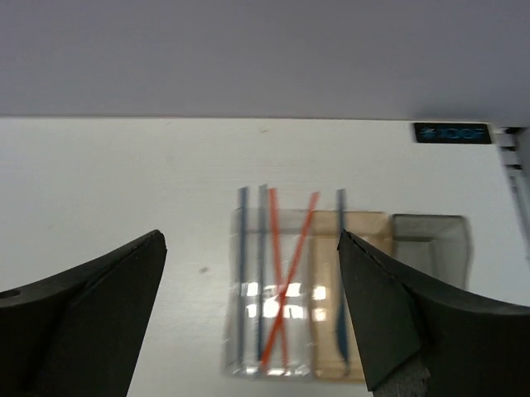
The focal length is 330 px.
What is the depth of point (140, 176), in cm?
43.6
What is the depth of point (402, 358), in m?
0.082
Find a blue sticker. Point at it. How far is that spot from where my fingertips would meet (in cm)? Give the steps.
Where the fingertips would meet: at (251, 239), depth ~ 14.9 cm
Blue sticker: at (451, 132), depth ~ 44.9 cm
Ahead = object depth - fingertip depth = 44.9 - 14.9 = 30.0 cm
Right of the fingertips ~ 26.7 cm
Down from the fingertips ~ -11.6 cm
Distance = sqrt(ahead**2 + right**2 + down**2) = sqrt(30.0**2 + 26.7**2 + (-11.6)**2) = 41.8 cm
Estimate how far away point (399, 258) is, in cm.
38.6
